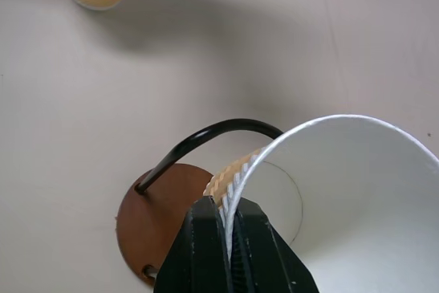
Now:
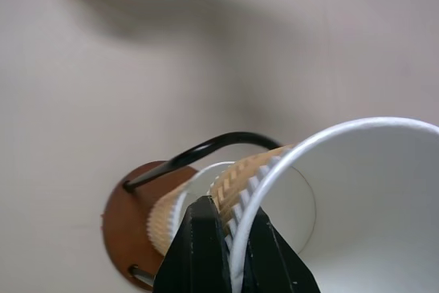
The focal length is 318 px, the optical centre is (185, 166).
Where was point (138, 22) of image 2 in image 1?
[146, 36]
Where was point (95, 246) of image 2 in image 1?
[110, 247]
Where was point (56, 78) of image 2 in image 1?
[70, 90]
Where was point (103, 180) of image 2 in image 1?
[116, 184]
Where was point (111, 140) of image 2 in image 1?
[123, 145]
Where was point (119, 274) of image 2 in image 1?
[134, 275]
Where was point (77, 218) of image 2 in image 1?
[92, 221]
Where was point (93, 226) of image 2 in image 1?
[108, 228]
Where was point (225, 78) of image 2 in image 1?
[233, 83]
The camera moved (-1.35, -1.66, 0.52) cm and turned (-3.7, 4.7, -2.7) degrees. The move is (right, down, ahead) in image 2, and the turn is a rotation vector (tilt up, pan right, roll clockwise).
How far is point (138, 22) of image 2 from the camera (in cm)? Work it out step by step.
Match in image 1: (146, 36)
Lens distortion: small
Corrected for the turn = (146, 36) rotated by (3.7, -4.7, 2.7) degrees = (125, 7)
Shift in y = 7 − 22 = -15 px
Pixels from centre = 7 − 166 = -159 px
Depth = (focal length × move down − pixels from centre × move ahead) ÷ shift = (318 × (-1.66) − (-159) × 0.52) ÷ (-15) = (-527.88 − (-82.68)) ÷ (-15) = -445.2 ÷ (-15) = 29.7 cm
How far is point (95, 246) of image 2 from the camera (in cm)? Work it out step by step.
Match in image 1: (110, 247)
Lens distortion: small
Corrected for the turn = (110, 247) rotated by (3.7, -4.7, 2.7) degrees = (80, 223)
Shift in y = 223 − 246 = -23 px
Pixels from centre = 223 − 166 = 57 px
Depth = (focal length × move down − pixels from centre × move ahead) ÷ shift = (318 × (-1.66) − 57 × 0.52) ÷ (-23) = (-527.88 − 29.64) ÷ (-23) = -557.52 ÷ (-23) = 24.2 cm
